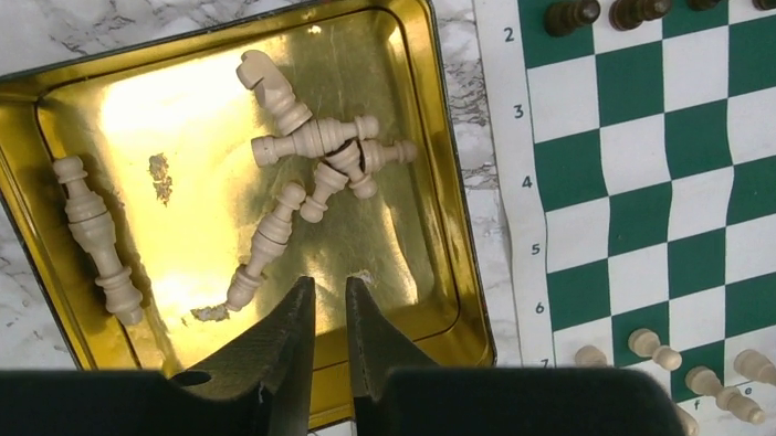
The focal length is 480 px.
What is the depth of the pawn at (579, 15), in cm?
22.7
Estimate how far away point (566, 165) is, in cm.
25.0
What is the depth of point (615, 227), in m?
0.263
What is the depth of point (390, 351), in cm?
8.7
